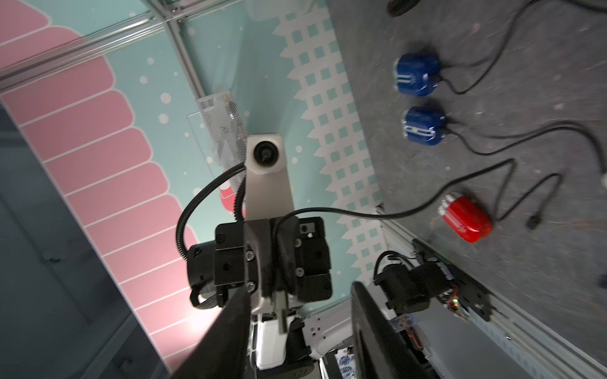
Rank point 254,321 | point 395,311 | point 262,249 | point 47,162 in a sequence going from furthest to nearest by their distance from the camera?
1. point 47,162
2. point 395,311
3. point 254,321
4. point 262,249

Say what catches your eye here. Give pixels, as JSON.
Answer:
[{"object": "cable plug", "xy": [280, 313]}]

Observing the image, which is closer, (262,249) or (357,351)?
(357,351)

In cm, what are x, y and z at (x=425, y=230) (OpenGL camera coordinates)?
(29.5, -10.1, -49.3)

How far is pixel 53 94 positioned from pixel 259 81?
0.578 m

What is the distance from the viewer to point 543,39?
0.614 ft

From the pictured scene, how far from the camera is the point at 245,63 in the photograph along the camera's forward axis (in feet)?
2.091

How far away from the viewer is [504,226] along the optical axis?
29.1cm

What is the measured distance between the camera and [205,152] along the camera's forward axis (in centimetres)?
66.9

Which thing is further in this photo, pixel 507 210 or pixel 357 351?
pixel 507 210

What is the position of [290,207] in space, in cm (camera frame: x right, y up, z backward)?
(-0.8, -1.9, -19.0)

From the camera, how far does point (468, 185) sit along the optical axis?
325mm

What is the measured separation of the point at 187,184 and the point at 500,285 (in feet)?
2.568

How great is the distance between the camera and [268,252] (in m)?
0.136

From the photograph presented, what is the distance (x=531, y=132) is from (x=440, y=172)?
158 mm

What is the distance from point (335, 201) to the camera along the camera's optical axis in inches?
29.80

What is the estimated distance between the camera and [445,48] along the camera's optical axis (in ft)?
0.917

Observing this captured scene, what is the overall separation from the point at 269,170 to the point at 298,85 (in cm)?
54.9
